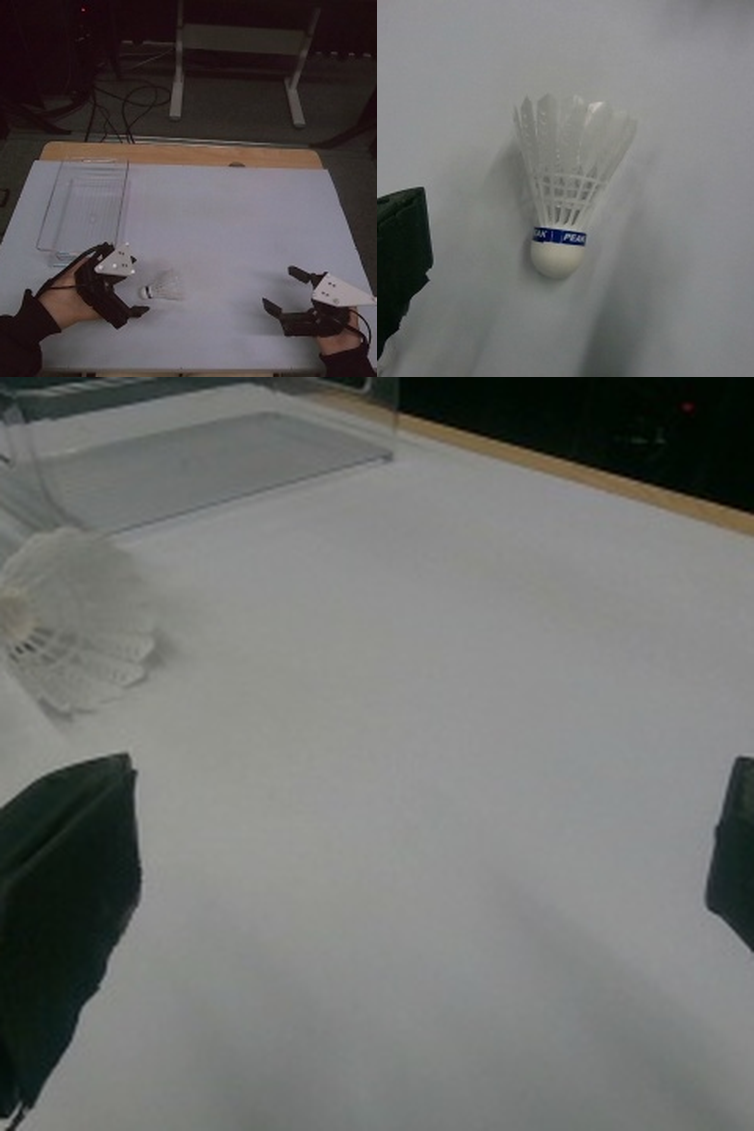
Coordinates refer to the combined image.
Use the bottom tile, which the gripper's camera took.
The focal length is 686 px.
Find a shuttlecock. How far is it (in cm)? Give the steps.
Location: (67, 614)
Edge pixels: (19, 550), (125, 686)
Size in the image = √((125 − 19)² + (686 − 550)²) = 172 px
Physical size ≈ 6.0 cm
Depth = focal length × physical size / size in the image = 686 × 6.0 / 172 = 23.9 cm
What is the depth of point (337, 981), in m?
0.171
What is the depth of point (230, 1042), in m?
0.159
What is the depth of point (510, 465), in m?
0.472
